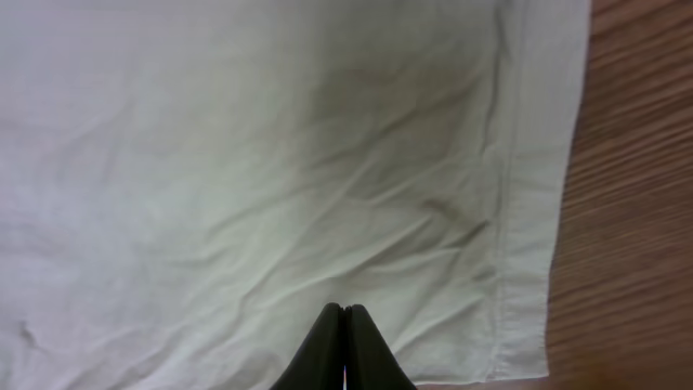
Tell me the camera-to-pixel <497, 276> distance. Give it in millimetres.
206mm.

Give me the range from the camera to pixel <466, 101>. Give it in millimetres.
162mm.

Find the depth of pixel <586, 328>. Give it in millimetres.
217mm.

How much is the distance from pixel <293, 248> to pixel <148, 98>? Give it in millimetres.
113mm.

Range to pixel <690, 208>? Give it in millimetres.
174mm.

